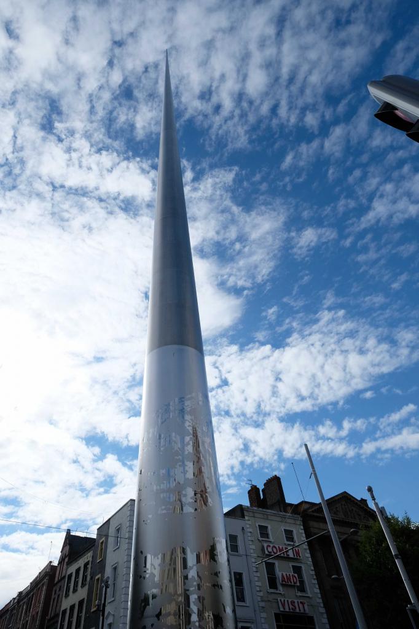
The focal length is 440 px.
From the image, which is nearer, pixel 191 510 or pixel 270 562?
pixel 191 510

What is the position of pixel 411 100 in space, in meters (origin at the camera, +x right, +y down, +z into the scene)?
(2.10, -2.22, 4.61)

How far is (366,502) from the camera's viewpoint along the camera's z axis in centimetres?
4122

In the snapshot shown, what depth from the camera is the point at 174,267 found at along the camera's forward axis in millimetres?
9492

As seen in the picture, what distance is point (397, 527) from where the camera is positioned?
28.8 metres

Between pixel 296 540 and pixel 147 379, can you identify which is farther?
pixel 296 540

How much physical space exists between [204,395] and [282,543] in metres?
30.1

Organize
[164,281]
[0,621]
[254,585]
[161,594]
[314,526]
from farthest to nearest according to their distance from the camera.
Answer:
[0,621], [314,526], [254,585], [164,281], [161,594]

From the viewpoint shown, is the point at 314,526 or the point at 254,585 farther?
the point at 314,526

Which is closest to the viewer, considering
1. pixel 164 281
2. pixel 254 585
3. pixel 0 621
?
pixel 164 281

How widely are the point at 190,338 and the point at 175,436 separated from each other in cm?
206

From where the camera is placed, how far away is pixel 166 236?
33.9ft

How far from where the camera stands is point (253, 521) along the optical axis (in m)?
32.7

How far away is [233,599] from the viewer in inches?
233

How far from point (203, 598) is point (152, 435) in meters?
2.32

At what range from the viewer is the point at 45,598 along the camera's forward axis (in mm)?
44719

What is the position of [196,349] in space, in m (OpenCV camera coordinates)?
(-0.24, 0.65, 8.20)

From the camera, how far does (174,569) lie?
18.1 ft

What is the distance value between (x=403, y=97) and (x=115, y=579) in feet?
107

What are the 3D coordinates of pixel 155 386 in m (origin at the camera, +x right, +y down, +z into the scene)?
(-0.92, 1.21, 7.54)

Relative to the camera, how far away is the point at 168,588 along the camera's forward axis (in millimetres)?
5391

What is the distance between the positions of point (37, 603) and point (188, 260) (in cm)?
5294

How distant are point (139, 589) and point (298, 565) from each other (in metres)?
31.4
